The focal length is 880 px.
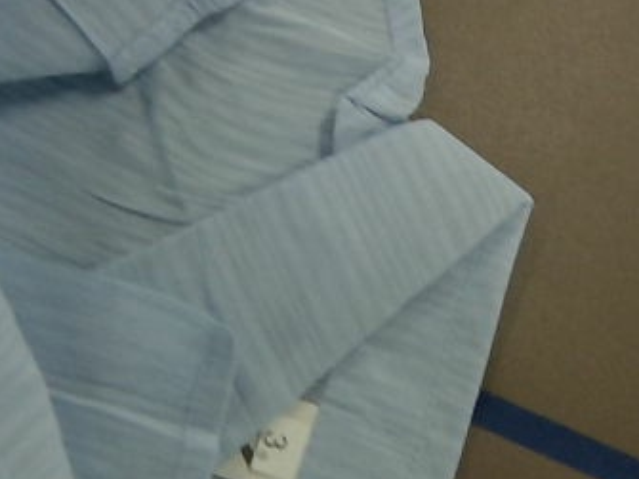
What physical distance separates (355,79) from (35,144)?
0.09 metres

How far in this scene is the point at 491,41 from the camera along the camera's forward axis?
0.27 metres

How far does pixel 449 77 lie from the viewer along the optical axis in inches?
10.30

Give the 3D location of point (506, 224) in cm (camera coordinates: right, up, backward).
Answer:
(5.3, 0.4, -24.9)

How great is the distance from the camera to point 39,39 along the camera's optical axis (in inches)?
9.33

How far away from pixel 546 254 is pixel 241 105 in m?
0.10

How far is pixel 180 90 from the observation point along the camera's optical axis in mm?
244

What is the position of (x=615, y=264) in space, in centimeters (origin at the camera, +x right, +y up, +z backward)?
(8.7, -0.7, -25.9)

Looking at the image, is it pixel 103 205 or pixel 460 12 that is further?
pixel 460 12

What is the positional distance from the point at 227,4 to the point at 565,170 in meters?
0.11

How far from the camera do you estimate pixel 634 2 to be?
27.9 cm

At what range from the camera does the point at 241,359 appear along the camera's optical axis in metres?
0.23

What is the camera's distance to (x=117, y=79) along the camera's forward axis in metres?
0.24

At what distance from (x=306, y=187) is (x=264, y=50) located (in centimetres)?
4.3

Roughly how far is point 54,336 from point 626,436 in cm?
15.8

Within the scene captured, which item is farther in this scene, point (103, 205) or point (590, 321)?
point (590, 321)

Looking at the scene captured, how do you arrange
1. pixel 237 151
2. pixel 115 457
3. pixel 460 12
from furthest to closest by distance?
pixel 460 12, pixel 237 151, pixel 115 457

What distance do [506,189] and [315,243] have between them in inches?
2.24

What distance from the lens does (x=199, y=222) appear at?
0.773 ft

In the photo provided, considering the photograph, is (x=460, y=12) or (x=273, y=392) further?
(x=460, y=12)

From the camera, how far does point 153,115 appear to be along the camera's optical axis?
241mm

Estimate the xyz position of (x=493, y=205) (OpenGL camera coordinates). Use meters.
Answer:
(0.049, 0.010, -0.248)

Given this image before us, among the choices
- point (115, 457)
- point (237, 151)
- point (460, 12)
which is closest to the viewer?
point (115, 457)
